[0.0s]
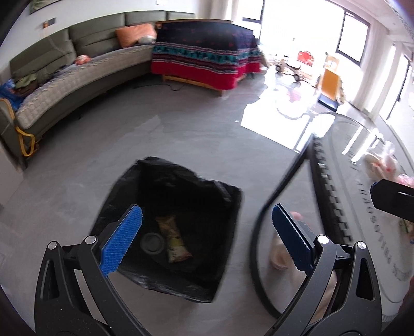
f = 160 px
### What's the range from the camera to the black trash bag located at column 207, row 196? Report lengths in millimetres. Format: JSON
{"answer_mm": 483}

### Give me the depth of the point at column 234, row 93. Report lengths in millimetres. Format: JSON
{"answer_mm": 1419}

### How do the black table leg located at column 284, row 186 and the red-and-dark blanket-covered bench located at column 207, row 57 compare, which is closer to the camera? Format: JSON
{"answer": "black table leg"}

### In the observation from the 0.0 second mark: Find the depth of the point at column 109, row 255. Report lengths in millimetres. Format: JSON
{"answer_mm": 61}

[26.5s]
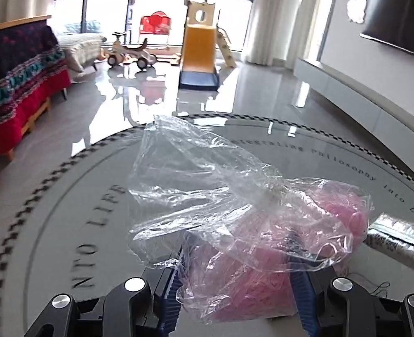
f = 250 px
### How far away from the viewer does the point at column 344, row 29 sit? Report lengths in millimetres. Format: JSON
{"answer_mm": 1902}

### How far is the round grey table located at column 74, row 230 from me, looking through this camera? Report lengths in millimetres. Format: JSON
{"answer_mm": 276}

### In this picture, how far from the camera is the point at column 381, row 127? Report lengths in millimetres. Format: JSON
{"answer_mm": 1278}

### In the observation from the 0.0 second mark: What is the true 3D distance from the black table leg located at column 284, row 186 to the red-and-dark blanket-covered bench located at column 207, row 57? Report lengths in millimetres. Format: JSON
{"answer_mm": 1154}

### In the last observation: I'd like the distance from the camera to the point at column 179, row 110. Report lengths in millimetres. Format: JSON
{"answer_mm": 1733}

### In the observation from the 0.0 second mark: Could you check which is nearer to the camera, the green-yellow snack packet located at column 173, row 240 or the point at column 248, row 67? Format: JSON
{"answer": "green-yellow snack packet located at column 173, row 240"}

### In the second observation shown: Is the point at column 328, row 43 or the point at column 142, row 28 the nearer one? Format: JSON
{"answer": "point at column 328, row 43"}

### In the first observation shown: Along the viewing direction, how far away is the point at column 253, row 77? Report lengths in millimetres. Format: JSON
{"answer_mm": 1834}

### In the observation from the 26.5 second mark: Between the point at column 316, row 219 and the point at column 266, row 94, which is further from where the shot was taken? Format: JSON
{"answer": "point at column 266, row 94"}

